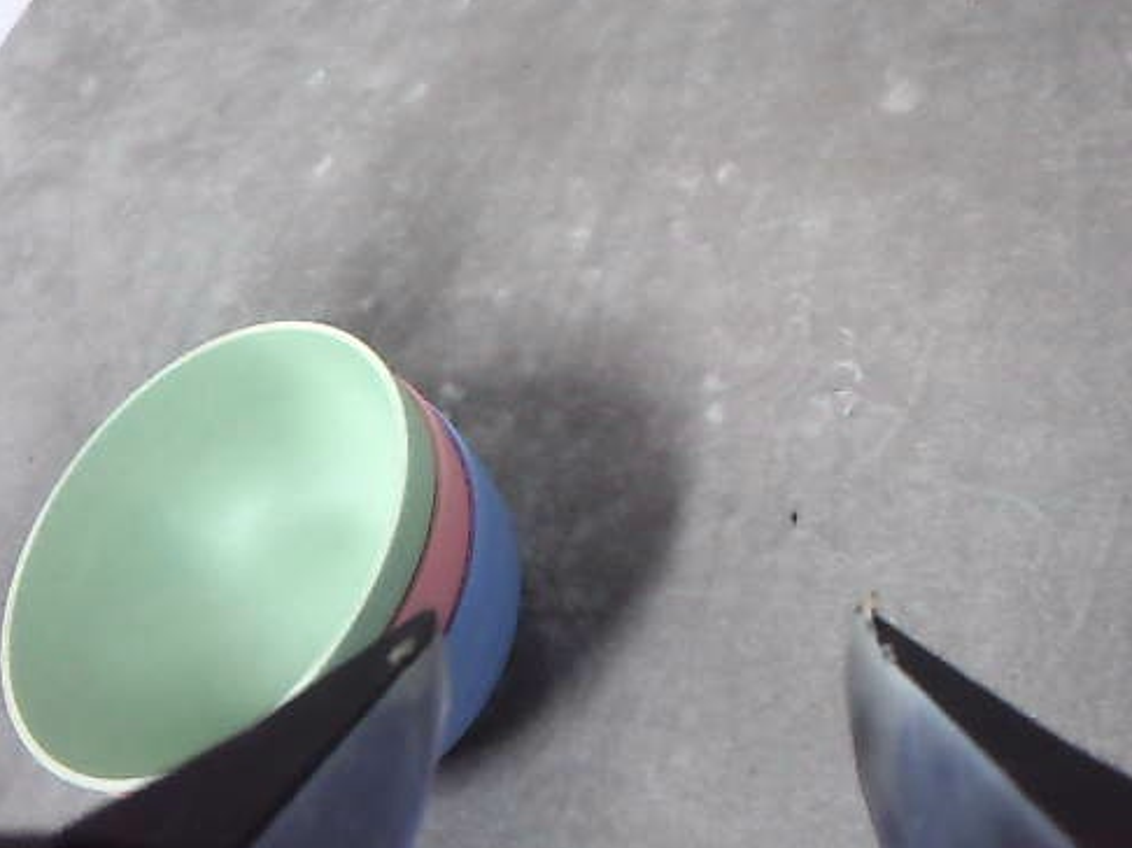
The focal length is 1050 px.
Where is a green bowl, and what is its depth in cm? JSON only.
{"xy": [227, 541], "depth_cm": 37.4}
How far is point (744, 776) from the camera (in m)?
0.322
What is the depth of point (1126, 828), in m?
0.082
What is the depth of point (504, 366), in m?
0.443
